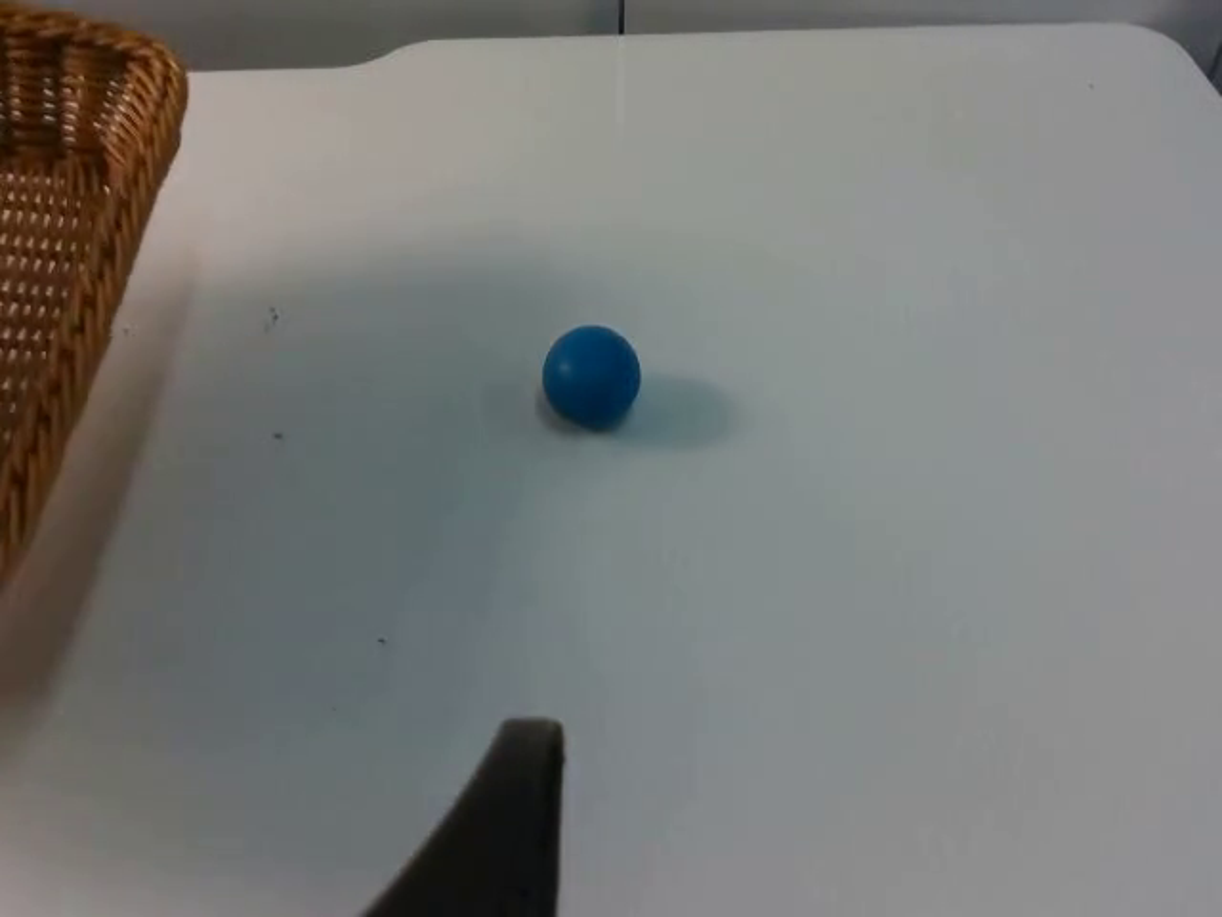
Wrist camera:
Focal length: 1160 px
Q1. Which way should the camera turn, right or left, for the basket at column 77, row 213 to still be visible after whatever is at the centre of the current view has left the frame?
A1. left

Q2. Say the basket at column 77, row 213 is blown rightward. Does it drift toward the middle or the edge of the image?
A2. the middle

